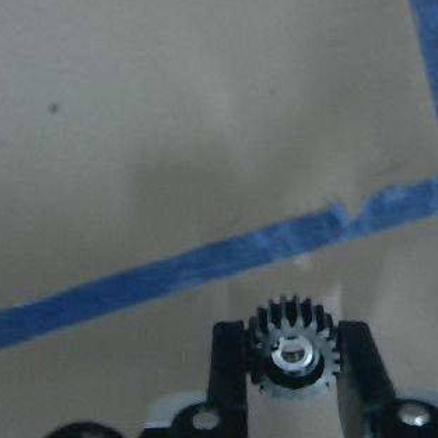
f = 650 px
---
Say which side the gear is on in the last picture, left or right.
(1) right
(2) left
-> (1) right
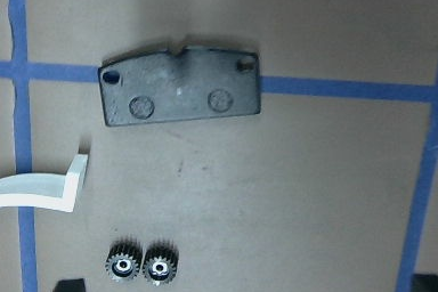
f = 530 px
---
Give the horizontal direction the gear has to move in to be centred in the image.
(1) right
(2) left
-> (1) right
